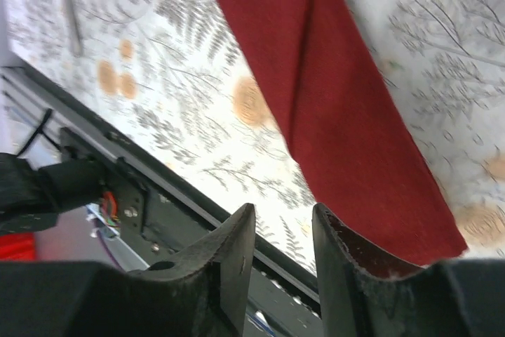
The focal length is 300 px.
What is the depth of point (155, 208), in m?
0.37
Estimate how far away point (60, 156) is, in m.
0.46
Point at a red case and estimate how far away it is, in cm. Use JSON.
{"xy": [12, 247], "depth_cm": 63.6}
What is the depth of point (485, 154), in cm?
17.6
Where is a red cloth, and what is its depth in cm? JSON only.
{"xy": [353, 149], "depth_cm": 20.5}
